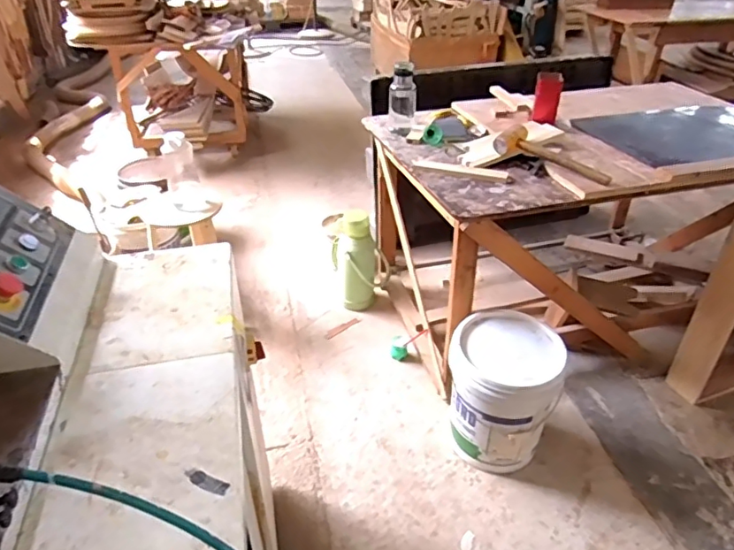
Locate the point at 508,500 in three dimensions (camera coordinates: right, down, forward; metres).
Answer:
(0.388, 0.621, 1.494)

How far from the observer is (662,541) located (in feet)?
4.679

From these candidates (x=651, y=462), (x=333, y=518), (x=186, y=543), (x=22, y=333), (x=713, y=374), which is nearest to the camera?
(x=186, y=543)

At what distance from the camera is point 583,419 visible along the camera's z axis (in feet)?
5.722

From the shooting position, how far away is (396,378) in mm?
1836

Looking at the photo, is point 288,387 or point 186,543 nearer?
point 186,543

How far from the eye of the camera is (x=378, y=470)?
155.6cm

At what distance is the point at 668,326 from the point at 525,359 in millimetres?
861

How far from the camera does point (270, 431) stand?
165.7 cm

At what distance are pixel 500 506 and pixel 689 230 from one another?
4.864ft

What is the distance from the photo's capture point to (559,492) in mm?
1529

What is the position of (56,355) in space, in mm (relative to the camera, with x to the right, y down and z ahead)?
(-449, 117, 784)

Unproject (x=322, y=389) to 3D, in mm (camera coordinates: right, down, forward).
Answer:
(-149, 381, 1808)

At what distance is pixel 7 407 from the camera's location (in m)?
0.724

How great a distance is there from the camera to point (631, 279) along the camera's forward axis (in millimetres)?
2284

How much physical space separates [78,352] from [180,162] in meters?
1.155

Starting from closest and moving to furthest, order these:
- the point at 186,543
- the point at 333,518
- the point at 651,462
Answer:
the point at 186,543
the point at 333,518
the point at 651,462

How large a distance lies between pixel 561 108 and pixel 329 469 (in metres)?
1.449

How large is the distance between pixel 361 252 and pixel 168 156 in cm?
75.8

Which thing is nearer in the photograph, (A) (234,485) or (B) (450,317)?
(A) (234,485)

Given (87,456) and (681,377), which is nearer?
(87,456)

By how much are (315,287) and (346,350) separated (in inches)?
15.82

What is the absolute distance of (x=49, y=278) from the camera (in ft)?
2.866
